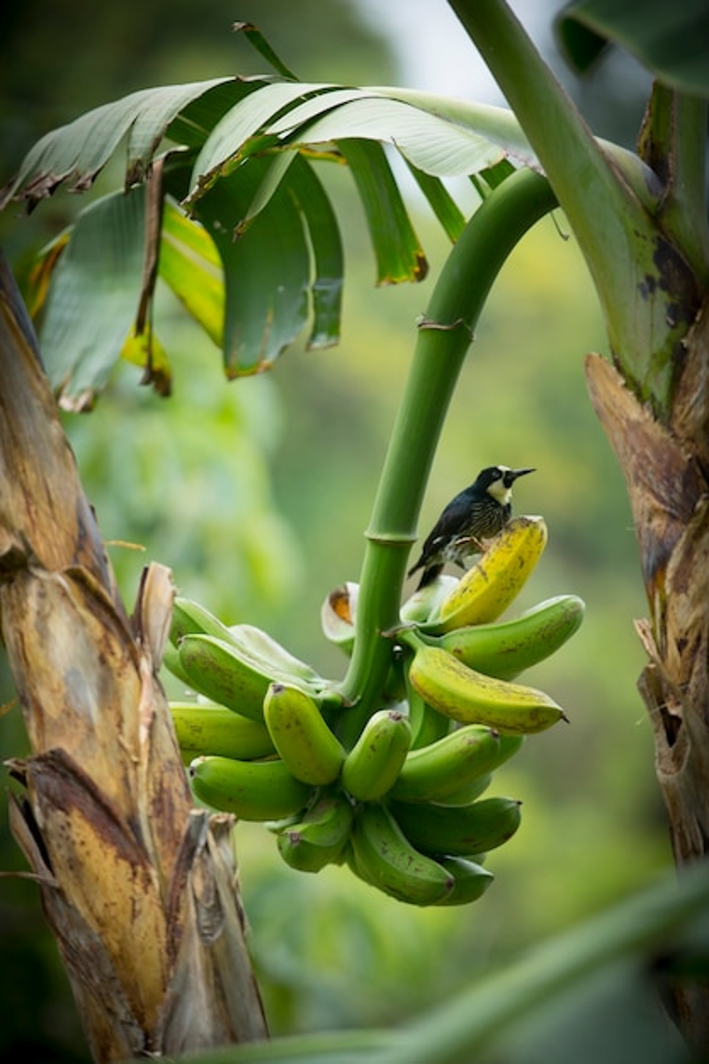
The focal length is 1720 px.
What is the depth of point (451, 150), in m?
1.734
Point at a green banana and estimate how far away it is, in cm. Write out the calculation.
Position in the image: (480, 696)
Edges: (410, 668), (565, 719)
Apparent size = √((565 − 410)² + (719 − 668)²) = 163 px
Physical size ≈ 16.4 cm
Distance from the camera = focal length × physical size ÷ apparent size = 1720 × 16.4 ÷ 163 = 173.1 cm
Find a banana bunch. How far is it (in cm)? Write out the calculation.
Position in the image: (400, 748)
Edges: (192, 786), (580, 622)
Apparent size = √((580 − 192)² + (786 − 622)²) = 421 px
Physical size ≈ 43.9 cm
Distance from the camera = focal length × physical size ÷ apparent size = 1720 × 43.9 ÷ 421 = 179.4 cm
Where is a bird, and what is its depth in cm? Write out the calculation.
Position in the image: (468, 522)
Edges: (419, 587), (514, 469)
Apparent size = √((514 − 419)² + (587 − 469)²) = 151 px
Physical size ≈ 17.9 cm
Distance from the camera = focal length × physical size ÷ apparent size = 1720 × 17.9 ÷ 151 = 203.9 cm
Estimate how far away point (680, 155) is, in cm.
166.6
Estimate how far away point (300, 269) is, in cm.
222.1
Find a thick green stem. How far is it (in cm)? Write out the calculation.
Position in the image: (429, 420)
Edges: (347, 741), (521, 170)
Apparent size = √((521 − 347)² + (741 − 170)²) = 597 px
Physical size ≈ 61.5 cm
Distance from the camera = focal length × physical size ÷ apparent size = 1720 × 61.5 ÷ 597 = 177.2 cm
